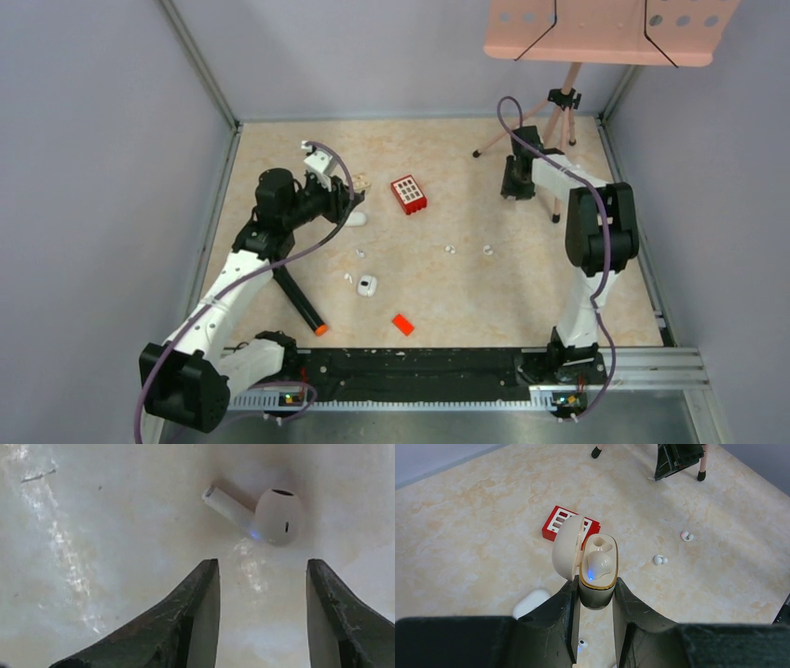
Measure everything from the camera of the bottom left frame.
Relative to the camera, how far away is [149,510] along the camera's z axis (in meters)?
0.17

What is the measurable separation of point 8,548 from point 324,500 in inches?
4.31

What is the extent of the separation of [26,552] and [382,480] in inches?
4.81

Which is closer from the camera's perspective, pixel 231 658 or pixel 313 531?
pixel 313 531

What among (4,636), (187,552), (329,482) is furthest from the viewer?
(4,636)

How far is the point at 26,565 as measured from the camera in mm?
184

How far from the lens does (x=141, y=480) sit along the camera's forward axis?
0.16 metres

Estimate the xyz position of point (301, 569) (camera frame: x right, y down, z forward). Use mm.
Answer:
(35, 5, 166)

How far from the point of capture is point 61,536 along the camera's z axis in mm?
176

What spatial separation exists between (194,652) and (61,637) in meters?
0.11

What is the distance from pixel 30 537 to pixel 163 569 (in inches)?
1.82

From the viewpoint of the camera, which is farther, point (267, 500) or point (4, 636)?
point (4, 636)

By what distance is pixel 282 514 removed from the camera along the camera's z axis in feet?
0.50

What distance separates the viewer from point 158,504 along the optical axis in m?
0.16

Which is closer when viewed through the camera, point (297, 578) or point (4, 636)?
point (297, 578)

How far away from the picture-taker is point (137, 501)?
0.541 feet

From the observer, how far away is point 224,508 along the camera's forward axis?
0.522ft

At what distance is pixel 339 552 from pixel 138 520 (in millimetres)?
68

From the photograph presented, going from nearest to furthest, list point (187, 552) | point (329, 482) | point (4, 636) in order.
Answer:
point (329, 482) < point (187, 552) < point (4, 636)

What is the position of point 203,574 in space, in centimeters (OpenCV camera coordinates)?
(0.2, 0.4, 12.6)

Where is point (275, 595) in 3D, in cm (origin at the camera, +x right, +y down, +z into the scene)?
(2.8, 1.4, 17.3)

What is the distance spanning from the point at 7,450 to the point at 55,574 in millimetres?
46

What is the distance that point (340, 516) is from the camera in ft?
0.51
